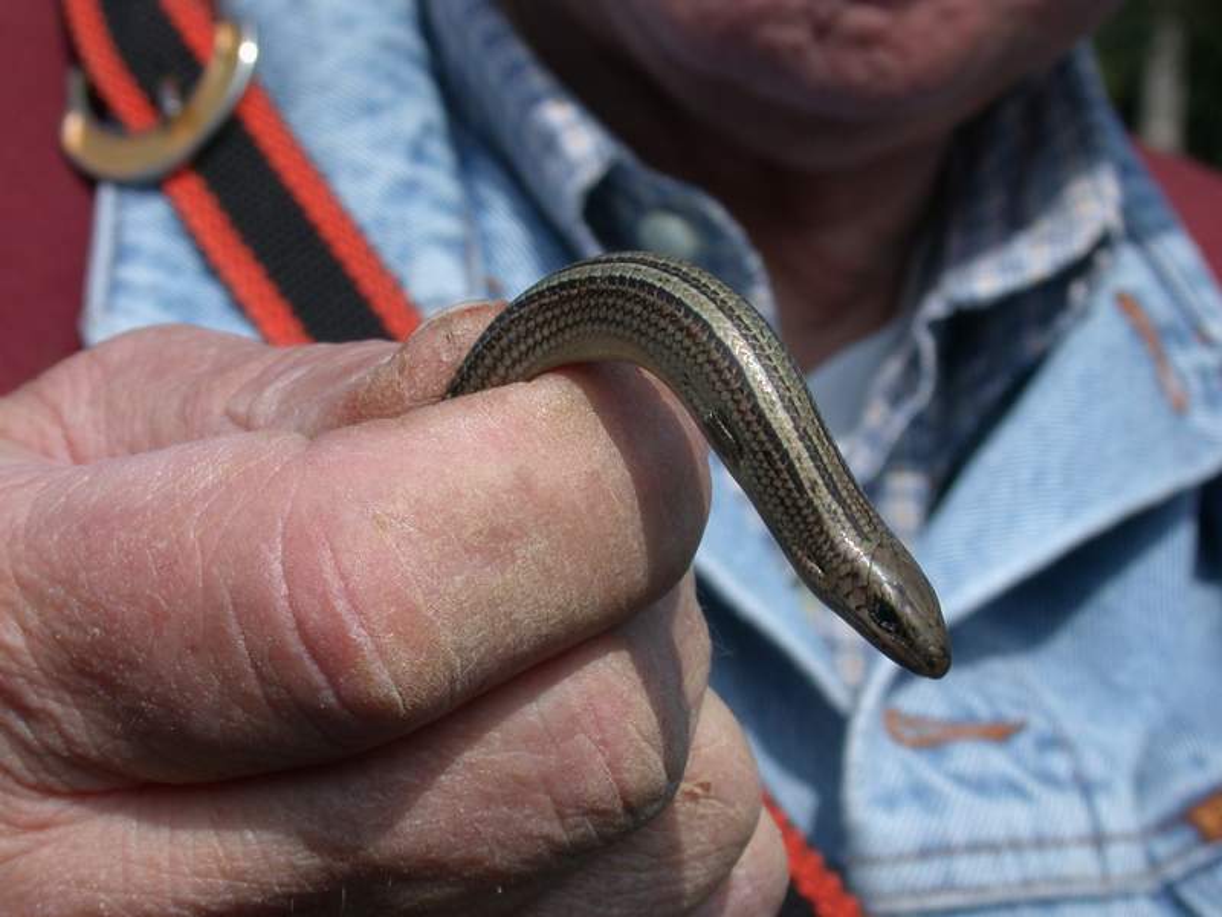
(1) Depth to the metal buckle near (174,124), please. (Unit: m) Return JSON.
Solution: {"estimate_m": 0.347}
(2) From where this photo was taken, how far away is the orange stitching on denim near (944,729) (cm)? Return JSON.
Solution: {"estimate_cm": 38.1}
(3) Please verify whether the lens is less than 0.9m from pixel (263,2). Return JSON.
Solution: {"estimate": true}
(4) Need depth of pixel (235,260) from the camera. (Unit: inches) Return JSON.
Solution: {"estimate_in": 13.4}
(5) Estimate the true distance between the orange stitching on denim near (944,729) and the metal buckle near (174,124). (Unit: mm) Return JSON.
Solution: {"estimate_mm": 173}
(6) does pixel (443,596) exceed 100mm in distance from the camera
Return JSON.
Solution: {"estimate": true}
